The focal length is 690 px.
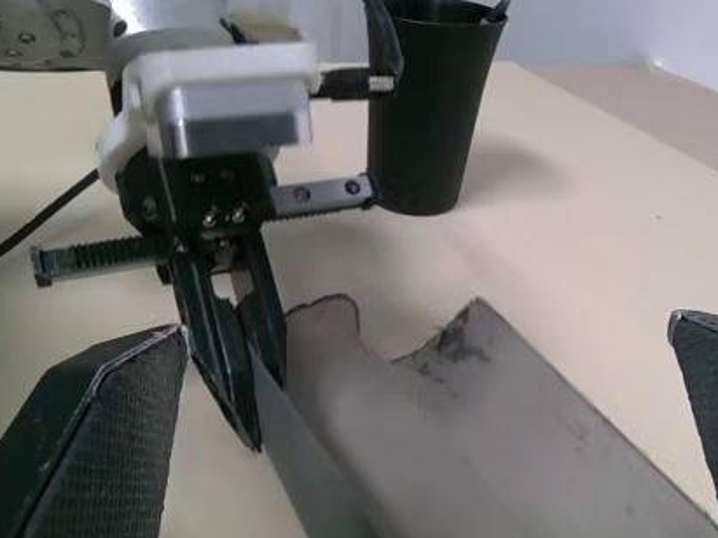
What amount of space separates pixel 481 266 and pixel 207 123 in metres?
0.212

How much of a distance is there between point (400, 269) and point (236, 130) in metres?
0.179

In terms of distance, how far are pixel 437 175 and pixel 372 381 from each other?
18.0cm

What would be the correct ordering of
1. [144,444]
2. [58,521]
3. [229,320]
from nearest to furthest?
[58,521]
[144,444]
[229,320]

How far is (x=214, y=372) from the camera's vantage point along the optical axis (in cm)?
22.5

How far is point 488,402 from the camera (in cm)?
27.2

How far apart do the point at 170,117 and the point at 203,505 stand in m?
0.124

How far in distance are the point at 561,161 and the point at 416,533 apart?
378 mm

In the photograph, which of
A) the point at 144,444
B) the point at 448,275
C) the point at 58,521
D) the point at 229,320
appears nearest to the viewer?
the point at 58,521

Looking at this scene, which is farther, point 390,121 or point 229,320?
point 390,121

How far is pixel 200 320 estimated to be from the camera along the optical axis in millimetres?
234

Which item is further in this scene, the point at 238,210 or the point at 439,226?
the point at 439,226

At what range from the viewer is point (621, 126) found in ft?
2.019

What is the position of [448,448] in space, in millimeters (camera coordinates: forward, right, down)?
(243, 32, 64)

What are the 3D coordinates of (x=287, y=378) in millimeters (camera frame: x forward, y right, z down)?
(272, -28, 43)

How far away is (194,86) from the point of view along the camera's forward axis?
0.191 meters

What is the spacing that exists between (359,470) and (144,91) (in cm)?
13.8

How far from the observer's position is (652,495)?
23.6 centimetres

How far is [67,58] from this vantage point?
25.6 cm

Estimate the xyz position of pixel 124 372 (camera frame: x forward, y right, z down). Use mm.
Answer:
(78, -27, 12)

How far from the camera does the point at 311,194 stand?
268mm

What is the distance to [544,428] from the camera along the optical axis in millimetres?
260
